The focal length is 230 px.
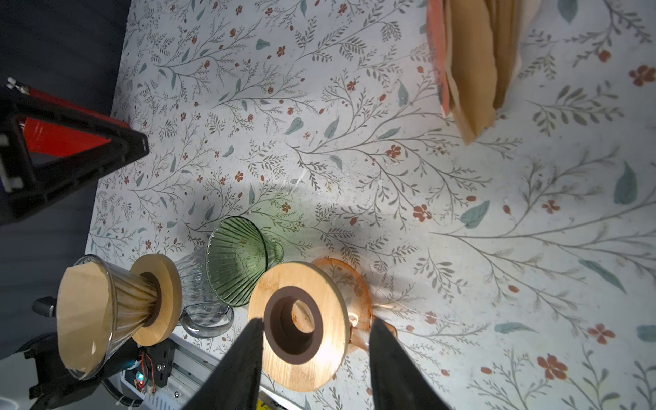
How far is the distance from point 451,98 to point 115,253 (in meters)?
0.674

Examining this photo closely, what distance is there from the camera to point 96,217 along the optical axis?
55.7 cm

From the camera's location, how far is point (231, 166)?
0.389 metres

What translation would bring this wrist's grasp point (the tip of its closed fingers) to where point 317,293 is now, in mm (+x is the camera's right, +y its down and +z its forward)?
(1, 25, 103)

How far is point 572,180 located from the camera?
0.210 m

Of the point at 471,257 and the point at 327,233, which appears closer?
the point at 471,257

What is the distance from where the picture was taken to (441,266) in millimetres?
246

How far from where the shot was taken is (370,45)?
0.307 m

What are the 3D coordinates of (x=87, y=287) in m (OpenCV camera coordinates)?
(-0.225, 0.081, 0.225)

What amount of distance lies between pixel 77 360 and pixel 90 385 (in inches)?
8.30

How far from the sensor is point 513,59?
19.7 centimetres

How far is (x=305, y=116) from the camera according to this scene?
0.338m

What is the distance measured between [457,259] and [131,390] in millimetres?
608

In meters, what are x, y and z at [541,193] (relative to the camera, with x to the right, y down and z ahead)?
(0.214, -0.005, 0.218)

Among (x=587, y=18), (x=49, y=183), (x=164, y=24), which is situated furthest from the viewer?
(x=164, y=24)

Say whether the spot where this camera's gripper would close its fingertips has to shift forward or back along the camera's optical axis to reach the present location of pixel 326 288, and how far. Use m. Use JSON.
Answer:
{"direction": "forward", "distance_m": 0.100}

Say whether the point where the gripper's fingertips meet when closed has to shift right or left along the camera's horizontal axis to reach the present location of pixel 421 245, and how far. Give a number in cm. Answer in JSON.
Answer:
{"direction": "right", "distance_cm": 11.8}

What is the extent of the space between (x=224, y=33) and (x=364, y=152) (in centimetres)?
35.9

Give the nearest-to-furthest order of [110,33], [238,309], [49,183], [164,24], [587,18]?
[49,183], [587,18], [238,309], [164,24], [110,33]

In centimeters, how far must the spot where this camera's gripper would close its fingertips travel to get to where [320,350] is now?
11.6

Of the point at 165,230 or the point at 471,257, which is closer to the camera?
the point at 471,257

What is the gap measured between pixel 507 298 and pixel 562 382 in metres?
0.070

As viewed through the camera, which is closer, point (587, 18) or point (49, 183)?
point (49, 183)

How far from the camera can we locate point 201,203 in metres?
0.411

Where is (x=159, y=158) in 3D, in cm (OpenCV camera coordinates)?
(-32.6, -8.1, 47.7)

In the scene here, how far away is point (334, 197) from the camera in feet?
1.003

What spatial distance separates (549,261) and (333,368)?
0.703 ft
